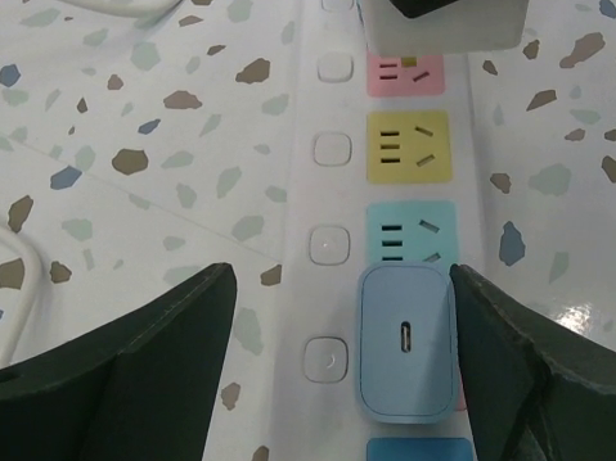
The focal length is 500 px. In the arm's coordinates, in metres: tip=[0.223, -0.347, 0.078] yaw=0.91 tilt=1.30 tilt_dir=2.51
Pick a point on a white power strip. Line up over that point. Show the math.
White power strip: at (322, 429)
Going straight down, the gripper lands at: (355, 305)
Offset right in the picture: about -0.011 m
Offset up in the picture: about -0.041 m
Picture right, in the arm's axes = (cos(yaw), sin(yaw)) = (cos(0.91), sin(0.91)) = (0.614, 0.790)
Picture up, in the arm's axes = (-sin(yaw), cos(yaw)) = (-0.790, 0.614)
Move = offset right * picture right + offset up * picture up = -0.011 * (0.614, 0.790) + (-0.041) * (-0.790, 0.614) = (0.026, -0.034) m
Target = tip + move = (0.223, -0.347) + (0.026, -0.034) = (0.249, -0.381) m
Distance to move = sqrt(0.026^2 + (-0.034)^2) = 0.043 m
Lined up to begin with (within 0.02 m)? 0.043 >= 0.02, so no
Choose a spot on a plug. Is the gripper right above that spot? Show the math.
Plug: at (407, 382)
Going straight down, the gripper lands at: (355, 305)
Offset right in the picture: about 0.019 m
Offset up in the picture: about -0.031 m
Picture right, in the arm's axes = (cos(yaw), sin(yaw)) = (cos(0.91), sin(0.91)) = (0.614, 0.790)
Picture up, in the arm's axes = (-sin(yaw), cos(yaw)) = (-0.790, 0.614)
Move = offset right * picture right + offset up * picture up = 0.019 * (0.614, 0.790) + (-0.031) * (-0.790, 0.614) = (0.036, -0.004) m
Target = tip + move = (0.223, -0.347) + (0.036, -0.004) = (0.259, -0.351) m
Distance to move = sqrt(0.036^2 + (-0.004)^2) = 0.036 m
Lined up (within 0.02 m)? 0.036 >= 0.02, so no
